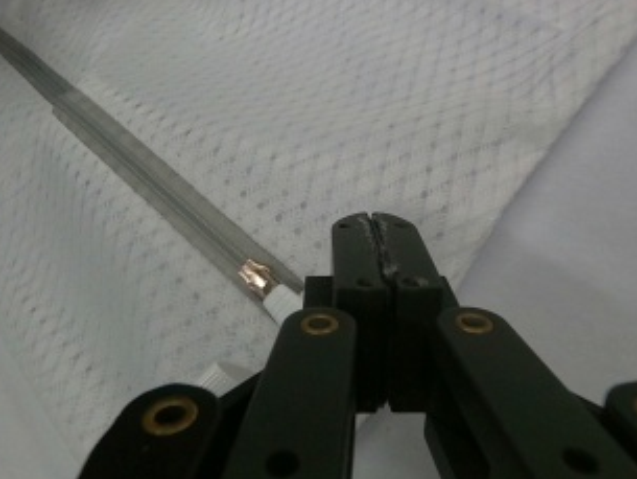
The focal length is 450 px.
Depth ordering question: pixel 88,220 in front of the slider at 253,277 relative to the camera?
A. Yes
B. No
B

Depth ordering question: pixel 349,63 in front of pixel 170,78 relative to the camera?
A. Yes
B. No
A

Depth ordering question: pixel 314,367 in front of pixel 111,80 relative to the camera?
A. No
B. Yes
B

